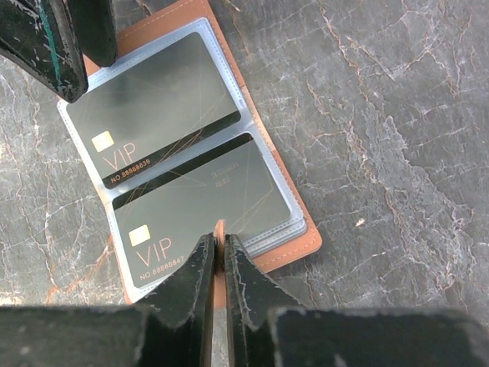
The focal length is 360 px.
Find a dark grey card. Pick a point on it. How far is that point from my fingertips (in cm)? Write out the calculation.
Where the fingertips would meet: pixel (219, 242), depth ≈ 15.0 cm
Dark grey card: pixel (221, 187), depth ≈ 18.5 cm
Ahead = object depth - fingertip depth = 18.5 - 15.0 = 3.5 cm
Right of the fingertips ≈ 0.1 cm
Down from the fingertips ≈ -2.4 cm
Total distance = sqrt(ahead^2 + right^2 + down^2) = sqrt(3.5^2 + 0.1^2 + (-2.4)^2) = 4.2 cm
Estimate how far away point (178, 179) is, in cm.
19.3
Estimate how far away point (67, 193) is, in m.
0.219
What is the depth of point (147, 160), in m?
0.199
